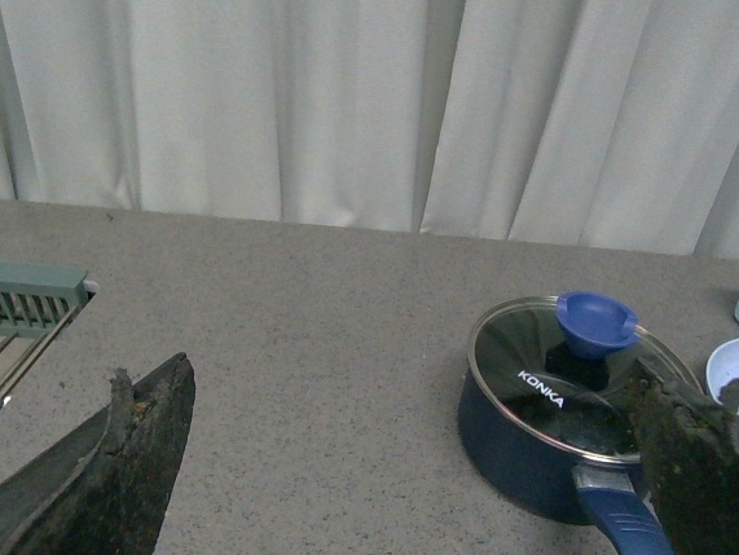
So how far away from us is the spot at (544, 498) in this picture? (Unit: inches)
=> 14.4 in
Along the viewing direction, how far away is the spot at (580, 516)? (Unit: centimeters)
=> 37.1 cm
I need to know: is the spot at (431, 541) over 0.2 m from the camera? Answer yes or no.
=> yes
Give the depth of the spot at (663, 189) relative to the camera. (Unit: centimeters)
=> 68.6 cm
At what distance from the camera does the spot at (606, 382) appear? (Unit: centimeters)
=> 37.4 cm
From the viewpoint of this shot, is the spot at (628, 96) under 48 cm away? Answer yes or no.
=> no
